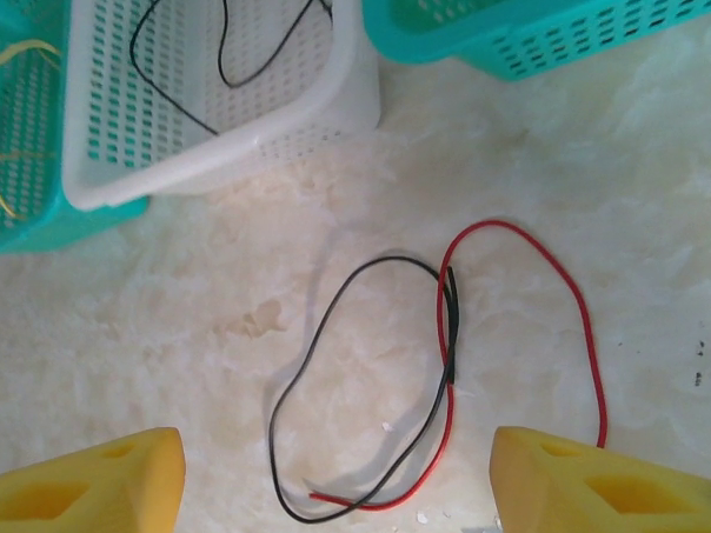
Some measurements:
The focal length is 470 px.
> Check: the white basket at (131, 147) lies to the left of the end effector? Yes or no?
yes
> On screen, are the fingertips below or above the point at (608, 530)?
In the image, the fingertips are above the point at (608, 530).
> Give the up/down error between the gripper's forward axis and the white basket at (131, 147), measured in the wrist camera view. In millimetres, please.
Just 1 millimeter up.
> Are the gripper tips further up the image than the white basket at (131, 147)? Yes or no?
No.
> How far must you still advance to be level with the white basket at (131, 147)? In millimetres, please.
Roughly 326 millimeters ahead of the tips.
